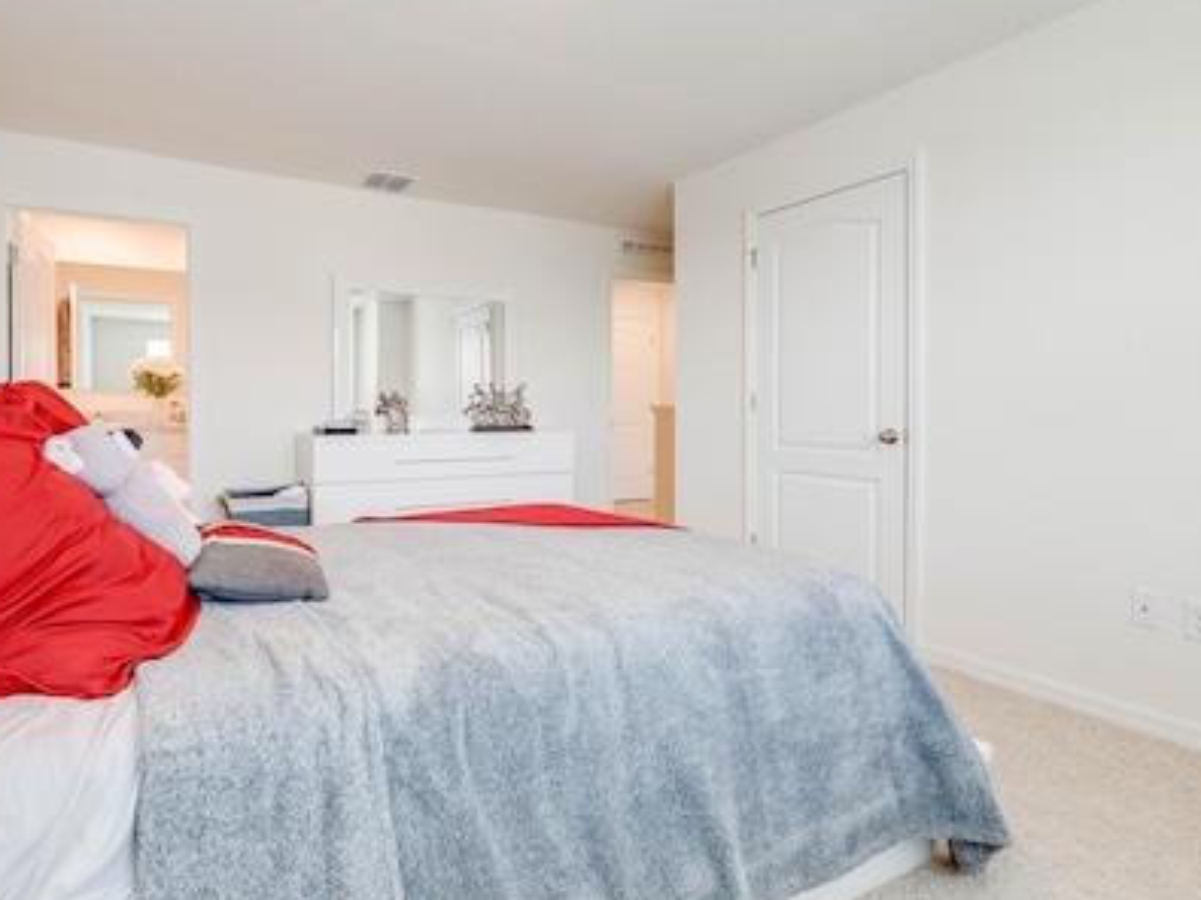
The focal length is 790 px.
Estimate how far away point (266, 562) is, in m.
1.534
